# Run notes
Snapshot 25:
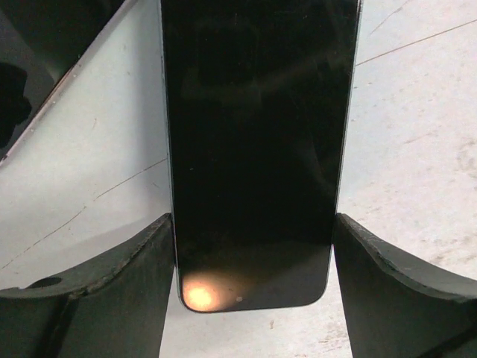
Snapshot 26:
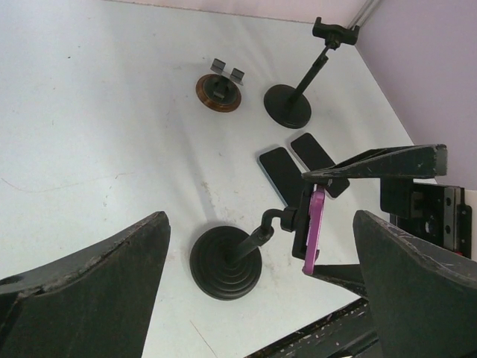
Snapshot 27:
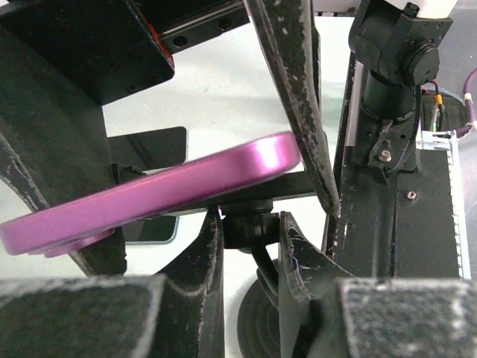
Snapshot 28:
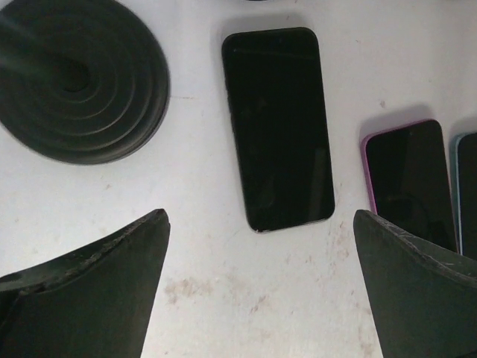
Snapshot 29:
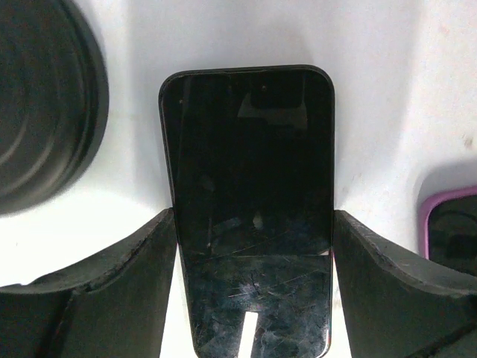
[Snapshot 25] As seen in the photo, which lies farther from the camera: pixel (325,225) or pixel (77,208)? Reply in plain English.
In terms of distance to the camera, between pixel (325,225) and pixel (77,208) the larger belongs to pixel (77,208).
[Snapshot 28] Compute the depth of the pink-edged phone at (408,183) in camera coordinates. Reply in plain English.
Relative to the camera, the pink-edged phone at (408,183) sits at a depth of 25.4 cm.
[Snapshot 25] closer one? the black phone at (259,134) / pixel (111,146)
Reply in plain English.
Looking at the black phone at (259,134) and pixel (111,146), what sits nearer the lens is the black phone at (259,134).
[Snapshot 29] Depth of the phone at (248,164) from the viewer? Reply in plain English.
Looking through the camera, the phone at (248,164) is about 13.8 cm away.
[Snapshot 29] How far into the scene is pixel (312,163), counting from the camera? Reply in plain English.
Pixel (312,163) sits 13.8 cm from the camera.
